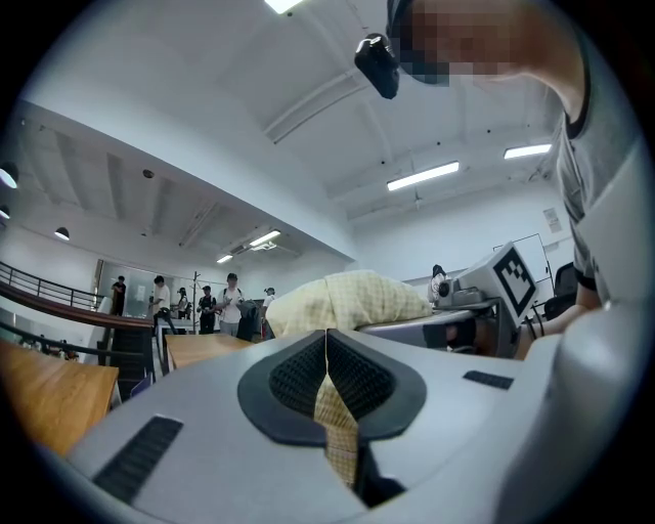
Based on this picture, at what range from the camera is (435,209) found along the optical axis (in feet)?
9.19

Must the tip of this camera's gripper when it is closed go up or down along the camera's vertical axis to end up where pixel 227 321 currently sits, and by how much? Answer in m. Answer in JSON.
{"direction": "down", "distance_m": 1.040}

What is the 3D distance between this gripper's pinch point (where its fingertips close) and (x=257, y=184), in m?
1.75

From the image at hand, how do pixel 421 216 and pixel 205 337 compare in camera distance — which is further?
pixel 421 216

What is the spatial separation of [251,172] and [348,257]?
2.29 metres

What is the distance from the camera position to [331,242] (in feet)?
8.46

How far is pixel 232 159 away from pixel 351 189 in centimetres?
198.9

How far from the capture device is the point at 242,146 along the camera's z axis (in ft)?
4.37

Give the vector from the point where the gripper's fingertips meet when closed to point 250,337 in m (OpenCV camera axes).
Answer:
(-0.823, 0.802, 1.356)

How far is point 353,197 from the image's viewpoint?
9.629 feet

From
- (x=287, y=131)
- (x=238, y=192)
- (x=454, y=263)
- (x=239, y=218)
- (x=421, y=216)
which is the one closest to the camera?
(x=238, y=192)

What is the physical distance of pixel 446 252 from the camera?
2621 millimetres

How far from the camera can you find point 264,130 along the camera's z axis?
5.244 feet

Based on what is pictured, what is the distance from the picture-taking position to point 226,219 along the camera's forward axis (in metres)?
3.46

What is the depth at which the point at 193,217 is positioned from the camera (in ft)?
10.22

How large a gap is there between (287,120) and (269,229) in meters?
2.53

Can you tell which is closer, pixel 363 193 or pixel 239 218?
pixel 363 193

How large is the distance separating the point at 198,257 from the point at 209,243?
0.67m

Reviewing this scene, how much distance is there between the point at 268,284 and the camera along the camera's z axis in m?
4.72

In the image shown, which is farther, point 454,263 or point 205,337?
point 454,263

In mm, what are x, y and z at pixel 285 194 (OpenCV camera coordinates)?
(-508, -793, 1815)

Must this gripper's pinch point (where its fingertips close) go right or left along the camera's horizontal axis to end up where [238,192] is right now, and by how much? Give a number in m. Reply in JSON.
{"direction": "left", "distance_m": 0.810}

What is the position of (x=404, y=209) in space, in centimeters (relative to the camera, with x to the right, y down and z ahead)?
(167.6, -104.3, 298.7)

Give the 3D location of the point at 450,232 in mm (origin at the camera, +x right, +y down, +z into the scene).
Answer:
(2533, -517, 2607)

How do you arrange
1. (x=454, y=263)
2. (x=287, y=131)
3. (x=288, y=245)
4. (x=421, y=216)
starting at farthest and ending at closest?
(x=288, y=245)
(x=421, y=216)
(x=454, y=263)
(x=287, y=131)

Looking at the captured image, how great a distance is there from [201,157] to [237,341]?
5.936ft

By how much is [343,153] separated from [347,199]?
3.214 ft
